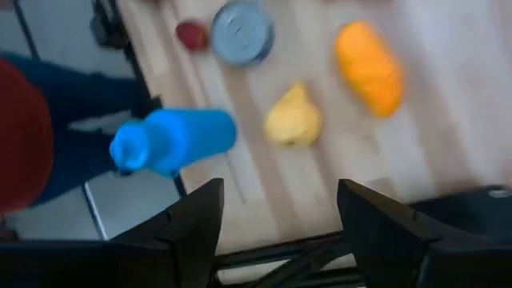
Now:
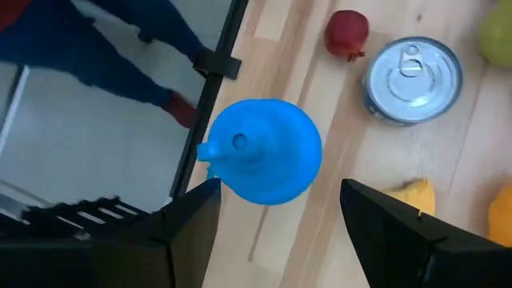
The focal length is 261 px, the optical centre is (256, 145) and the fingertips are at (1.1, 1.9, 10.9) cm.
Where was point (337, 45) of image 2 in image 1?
[193, 45]
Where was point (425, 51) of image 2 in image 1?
[233, 10]
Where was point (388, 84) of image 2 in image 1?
[232, 45]
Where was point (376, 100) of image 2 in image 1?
[232, 59]
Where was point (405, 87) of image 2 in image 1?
[241, 38]
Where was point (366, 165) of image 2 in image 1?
[262, 97]
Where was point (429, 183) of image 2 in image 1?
[297, 81]
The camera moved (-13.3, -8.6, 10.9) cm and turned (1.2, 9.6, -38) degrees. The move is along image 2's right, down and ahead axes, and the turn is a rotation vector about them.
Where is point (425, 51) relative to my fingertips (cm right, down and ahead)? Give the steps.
Same point in image 1: (233, 10)
Lens distortion: small
Corrected for the turn = (233, 10) rotated by (-1.2, -9.6, 38) degrees = (278, 17)
Parallax in x = 278 - 425 = -147 px
Pixels from centre = 278 - 256 = 22 px
Depth = (focal length * move right - pixels from centre * move ahead) / parallax = (261 * (-13.3) - 22 * 10.9) / (-147) = (-3471.3 - 239.8) / (-147) = -3711.1 / (-147) = 25.2 cm
Right of the camera: about 16.5 cm
Down from the camera: about -9.2 cm
From the fingertips = (right, down, depth) - fingertips = (16.5, -9.2, 25.2) - (1.1, 1.9, 10.9) = (15.4, -11.1, 14.3) cm
If I closed now, would that point be between the fingertips? no
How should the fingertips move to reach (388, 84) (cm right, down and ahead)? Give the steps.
Same point in image 1: (232, 45)
Lens distortion: small
Corrected for the turn = (232, 45) rotated by (-1.2, -9.6, 38) degrees = (256, 43)
Parallax in x = 256 - 388 = -132 px
Pixels from centre = 256 - 256 = 0 px
Depth = (focal length * move right - pixels from centre * move ahead) / parallax = (261 * (-13.3) - 0 * 10.9) / (-132) = (-3471.3 - 0) / (-132) = -3471.3 / (-132) = 26.3 cm
Right of the camera = (x - centre x) * depth / focal length = (388 - 256) * 26.3 / 261 = 13.3 cm
Down from the camera = (y - centre y) * depth / focal length = (84 - 145) * 26.3 / 261 = -6.1 cm
From the fingertips = (right, down, depth) - fingertips = (13.3, -6.1, 26.3) - (1.1, 1.9, 10.9) = (12.2, -8.0, 15.4) cm
If I closed now, would that point be between the fingertips? no
